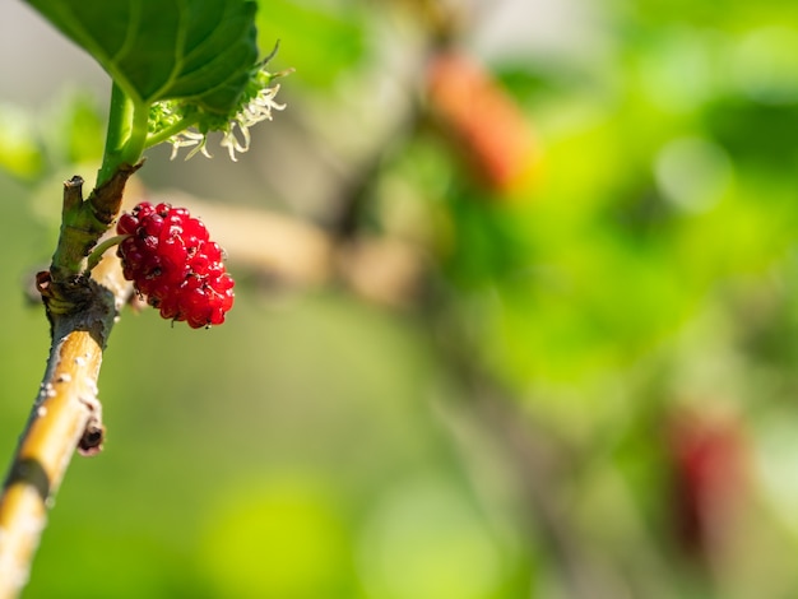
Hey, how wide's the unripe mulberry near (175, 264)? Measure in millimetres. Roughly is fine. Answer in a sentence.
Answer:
I'd say 12 mm.
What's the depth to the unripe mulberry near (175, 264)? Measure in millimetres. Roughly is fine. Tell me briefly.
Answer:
Somewhere near 221 mm.
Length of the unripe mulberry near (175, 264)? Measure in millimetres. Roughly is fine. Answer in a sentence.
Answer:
It's about 19 mm long.
